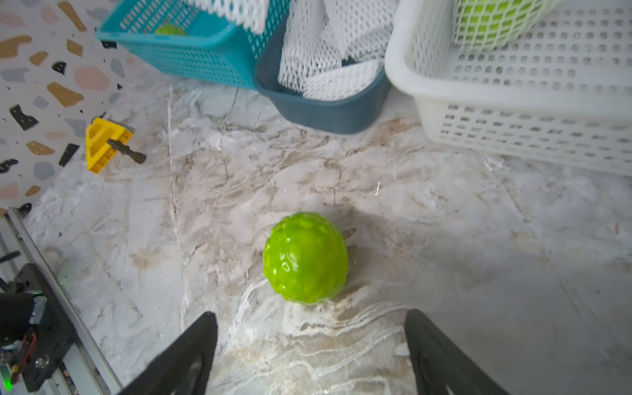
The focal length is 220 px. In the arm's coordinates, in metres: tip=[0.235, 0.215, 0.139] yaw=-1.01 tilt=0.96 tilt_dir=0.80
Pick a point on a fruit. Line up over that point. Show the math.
Fruit: at (306, 262)
Going straight down, the gripper lands at: (355, 318)
Offset right in the picture ~ -0.025 m
Offset up in the picture ~ 0.036 m
Picture right, in the arm's axes = (cos(yaw), sin(yaw)) = (cos(-1.01), sin(-1.01)) = (0.532, -0.847)
Picture up, in the arm's axes = (-sin(yaw), cos(yaw)) = (0.847, 0.532)
Move = offset right * picture right + offset up * picture up = -0.025 * (0.532, -0.847) + 0.036 * (0.847, 0.532) = (0.017, 0.040) m
New position = tip + move = (0.235, 0.215) + (0.017, 0.040) = (0.252, 0.255) m
Distance to move = sqrt(0.017**2 + 0.040**2) = 0.043 m
Lined up to begin with (within 0.02 m)? 0.043 >= 0.02, so no
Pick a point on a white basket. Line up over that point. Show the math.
White basket: at (536, 99)
Going straight down, the gripper lands at: (355, 318)
Offset right in the picture ~ 0.120 m
Offset up in the picture ~ 0.101 m
Picture right, in the arm's axes = (cos(yaw), sin(yaw)) = (cos(-1.01), sin(-1.01)) = (0.532, -0.847)
Picture up, in the arm's axes = (-sin(yaw), cos(yaw)) = (0.847, 0.532)
Move = offset right * picture right + offset up * picture up = 0.120 * (0.532, -0.847) + 0.101 * (0.847, 0.532) = (0.149, -0.048) m
New position = tip + move = (0.235, 0.215) + (0.149, -0.048) = (0.384, 0.167) m
Distance to move = sqrt(0.149**2 + (-0.048)**2) = 0.157 m
Lined up to begin with (within 0.02 m)? 0.157 >= 0.02, so no
